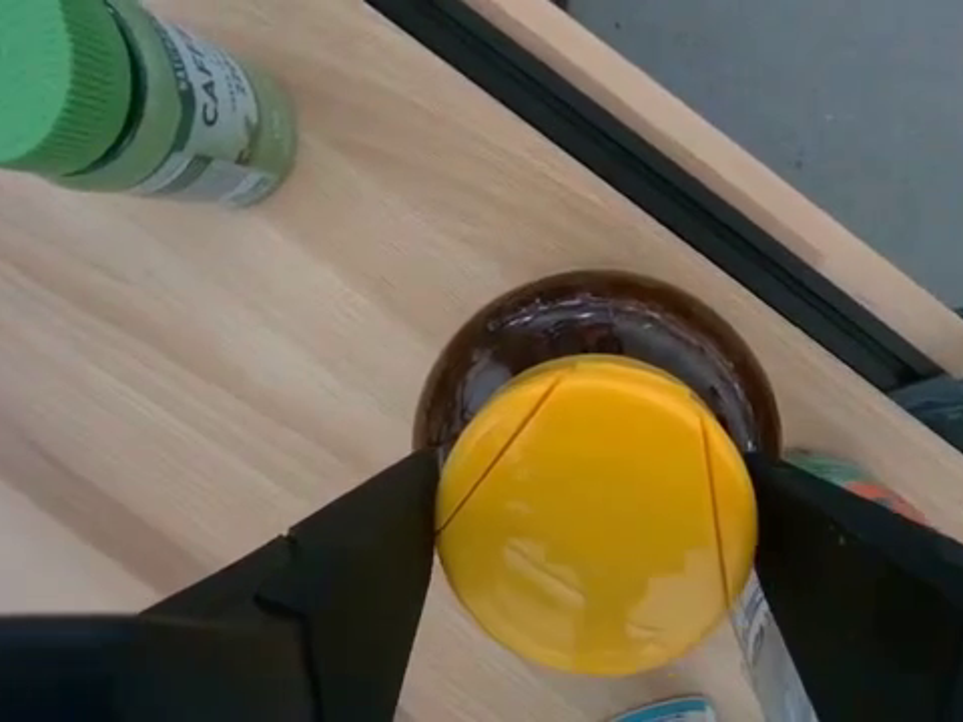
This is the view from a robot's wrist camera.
object width the yellow cap ... 4 centimetres
